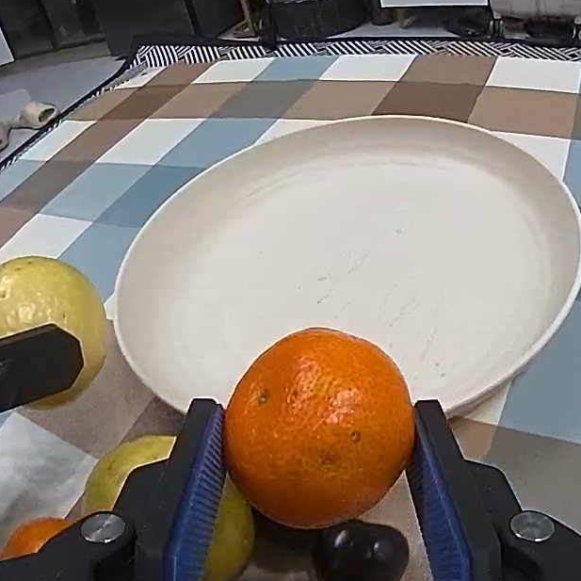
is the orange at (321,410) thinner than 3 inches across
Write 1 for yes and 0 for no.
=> 1
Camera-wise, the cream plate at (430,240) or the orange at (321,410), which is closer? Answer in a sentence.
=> The orange is the nearer one.
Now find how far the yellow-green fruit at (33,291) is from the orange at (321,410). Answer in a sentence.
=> They're about 3.8 inches apart.
